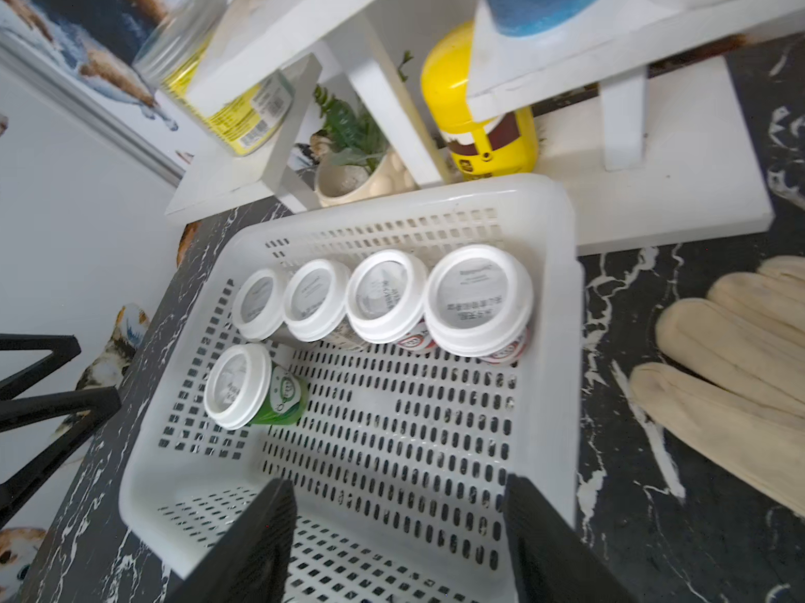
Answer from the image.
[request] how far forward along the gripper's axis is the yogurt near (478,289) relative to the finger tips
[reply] 147 mm
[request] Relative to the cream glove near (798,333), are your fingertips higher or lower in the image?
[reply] Lower
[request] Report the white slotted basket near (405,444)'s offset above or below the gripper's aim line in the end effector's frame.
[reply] Down: 145 mm
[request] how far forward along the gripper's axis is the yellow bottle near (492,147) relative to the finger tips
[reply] 243 mm
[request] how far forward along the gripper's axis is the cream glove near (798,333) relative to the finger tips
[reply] 106 mm
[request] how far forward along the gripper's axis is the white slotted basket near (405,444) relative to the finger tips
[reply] 146 mm
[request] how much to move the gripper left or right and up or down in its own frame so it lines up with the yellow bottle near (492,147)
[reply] Right: 74 mm / up: 63 mm
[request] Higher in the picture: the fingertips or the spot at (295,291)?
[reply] The spot at (295,291)
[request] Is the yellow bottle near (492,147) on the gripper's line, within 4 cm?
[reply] No
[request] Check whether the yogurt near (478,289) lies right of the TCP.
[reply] Yes
